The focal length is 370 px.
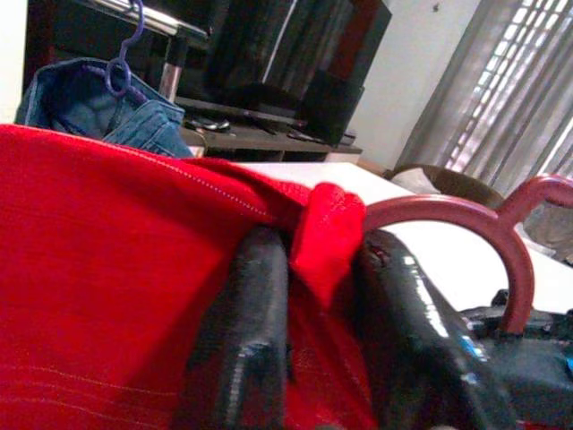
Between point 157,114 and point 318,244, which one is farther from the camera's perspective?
point 157,114

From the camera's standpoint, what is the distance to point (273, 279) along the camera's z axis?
2.69 inches

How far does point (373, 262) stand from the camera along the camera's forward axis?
0.244 feet

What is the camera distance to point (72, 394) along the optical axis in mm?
107

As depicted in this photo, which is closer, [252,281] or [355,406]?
[252,281]

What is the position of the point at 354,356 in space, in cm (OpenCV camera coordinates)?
(1.5, 3.1, 8.2)

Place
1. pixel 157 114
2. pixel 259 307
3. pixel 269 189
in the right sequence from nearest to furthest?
pixel 259 307 < pixel 269 189 < pixel 157 114

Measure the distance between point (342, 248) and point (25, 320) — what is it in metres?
0.089

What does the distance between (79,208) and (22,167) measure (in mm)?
15

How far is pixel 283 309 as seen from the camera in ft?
0.211

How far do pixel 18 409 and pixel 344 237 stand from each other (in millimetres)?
106

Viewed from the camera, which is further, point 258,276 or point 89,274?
point 89,274

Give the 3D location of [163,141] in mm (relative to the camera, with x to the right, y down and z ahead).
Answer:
(-133, -80, 382)

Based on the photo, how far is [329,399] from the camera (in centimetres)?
9.5

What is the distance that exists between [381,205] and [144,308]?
7.0 cm

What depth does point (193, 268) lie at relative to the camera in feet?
0.317

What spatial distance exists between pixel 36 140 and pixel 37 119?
0.444 meters

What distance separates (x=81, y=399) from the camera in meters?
0.107

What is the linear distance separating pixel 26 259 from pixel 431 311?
9.9 centimetres

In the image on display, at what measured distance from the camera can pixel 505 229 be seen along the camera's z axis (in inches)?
3.85

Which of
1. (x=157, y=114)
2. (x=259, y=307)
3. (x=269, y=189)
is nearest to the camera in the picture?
(x=259, y=307)

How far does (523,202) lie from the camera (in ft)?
0.315

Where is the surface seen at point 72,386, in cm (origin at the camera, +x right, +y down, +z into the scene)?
(-6.4, 4.9, 10.6)
